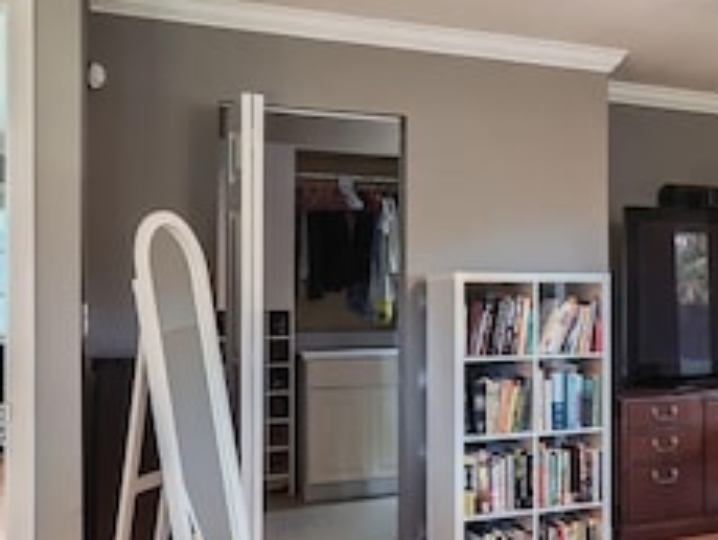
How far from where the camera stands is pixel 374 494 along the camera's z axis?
578cm

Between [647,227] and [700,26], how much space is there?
1.15 metres

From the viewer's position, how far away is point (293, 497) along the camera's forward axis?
5753 millimetres

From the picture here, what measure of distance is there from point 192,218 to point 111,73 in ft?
2.00

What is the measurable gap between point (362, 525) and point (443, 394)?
1.59 metres

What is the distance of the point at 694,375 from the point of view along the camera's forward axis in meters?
4.56

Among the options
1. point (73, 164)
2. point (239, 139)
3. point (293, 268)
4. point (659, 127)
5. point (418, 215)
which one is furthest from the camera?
point (293, 268)

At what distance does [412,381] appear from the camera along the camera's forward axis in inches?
164

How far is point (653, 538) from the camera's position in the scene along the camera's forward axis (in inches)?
168

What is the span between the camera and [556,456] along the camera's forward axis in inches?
149

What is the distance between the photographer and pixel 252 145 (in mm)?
3326

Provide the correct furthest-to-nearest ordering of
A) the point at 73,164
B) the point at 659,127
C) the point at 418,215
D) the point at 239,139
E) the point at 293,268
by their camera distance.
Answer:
the point at 293,268, the point at 659,127, the point at 418,215, the point at 239,139, the point at 73,164

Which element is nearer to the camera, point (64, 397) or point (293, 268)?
point (64, 397)

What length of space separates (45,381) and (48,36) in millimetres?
966

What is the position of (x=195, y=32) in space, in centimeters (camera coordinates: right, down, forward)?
(-59, -93, 389)

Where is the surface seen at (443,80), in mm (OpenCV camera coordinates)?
(395, -834, 4070)

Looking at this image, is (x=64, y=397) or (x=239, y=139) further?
(x=239, y=139)

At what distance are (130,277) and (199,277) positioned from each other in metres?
0.78

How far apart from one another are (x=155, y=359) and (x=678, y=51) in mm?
2727

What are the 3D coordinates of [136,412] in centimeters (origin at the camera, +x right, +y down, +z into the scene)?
(-65, 45, 306)

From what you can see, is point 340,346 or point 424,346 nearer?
point 424,346

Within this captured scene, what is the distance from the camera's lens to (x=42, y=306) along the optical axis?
2.85m

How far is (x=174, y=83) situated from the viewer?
12.7ft
